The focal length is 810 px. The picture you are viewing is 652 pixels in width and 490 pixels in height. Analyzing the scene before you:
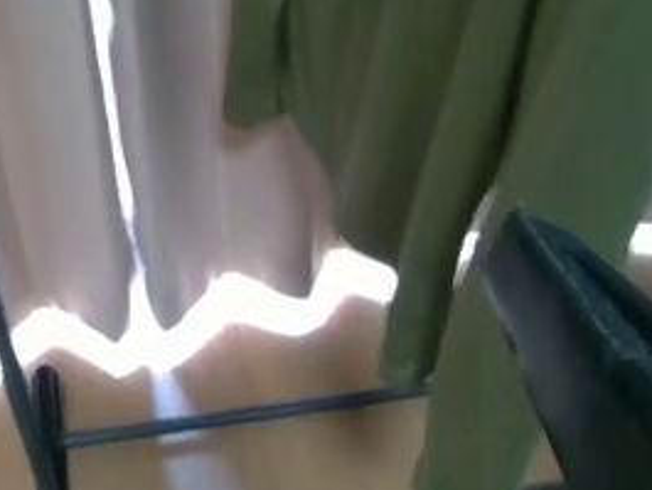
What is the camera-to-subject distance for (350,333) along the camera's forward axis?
42.38 inches

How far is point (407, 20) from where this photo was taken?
53.4cm

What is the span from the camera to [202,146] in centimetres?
83.2

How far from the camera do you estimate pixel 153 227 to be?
2.858 feet

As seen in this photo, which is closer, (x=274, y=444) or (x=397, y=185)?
(x=397, y=185)

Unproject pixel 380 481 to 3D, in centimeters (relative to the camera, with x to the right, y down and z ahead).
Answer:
(5.8, 27.0, 93.5)

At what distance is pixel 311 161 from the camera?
0.885 metres

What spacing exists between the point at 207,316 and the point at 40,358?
8.90 inches

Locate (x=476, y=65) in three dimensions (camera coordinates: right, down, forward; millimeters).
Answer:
(77, -97, 467)

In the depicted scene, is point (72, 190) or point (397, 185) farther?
point (72, 190)

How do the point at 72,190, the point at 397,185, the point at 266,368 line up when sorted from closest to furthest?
1. the point at 397,185
2. the point at 72,190
3. the point at 266,368

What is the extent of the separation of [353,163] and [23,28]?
316 millimetres

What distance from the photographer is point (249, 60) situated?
71.4cm

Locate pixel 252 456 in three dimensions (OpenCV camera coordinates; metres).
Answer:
(-0.088, 0.249, 0.935)

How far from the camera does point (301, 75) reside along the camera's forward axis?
2.192 feet

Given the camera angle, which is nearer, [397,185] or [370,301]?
[397,185]

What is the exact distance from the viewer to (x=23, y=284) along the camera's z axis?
90.1cm

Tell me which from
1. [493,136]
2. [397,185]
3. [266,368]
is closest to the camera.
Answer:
[493,136]

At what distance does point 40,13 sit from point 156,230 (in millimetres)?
285

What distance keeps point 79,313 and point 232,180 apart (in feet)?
0.838

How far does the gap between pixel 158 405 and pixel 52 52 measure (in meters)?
0.466

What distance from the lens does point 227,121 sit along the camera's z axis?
0.778m

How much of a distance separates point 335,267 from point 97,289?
0.303 m
